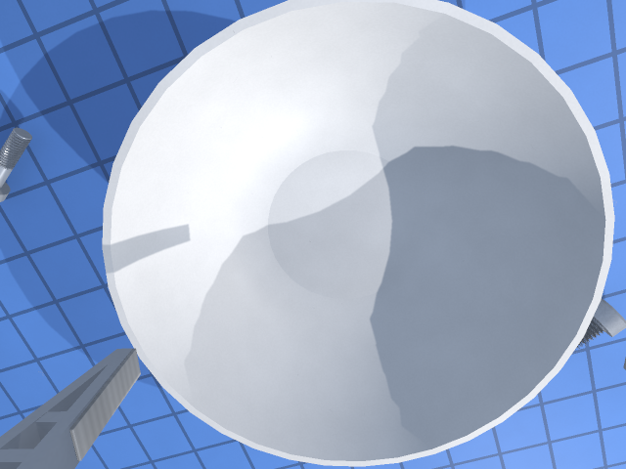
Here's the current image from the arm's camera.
From the end effector fingertips to the bolt at (12, 156) it is 188 mm.
From the end effector fingertips to the spot at (584, 219) it is 107 mm.
From the end effector fingertips to the bowl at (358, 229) it is 113 mm.
From the end effector fingertips to the spot at (45, 323) it is 210 mm.
From the end effector fingertips to the spot at (427, 301) it is 122 mm.
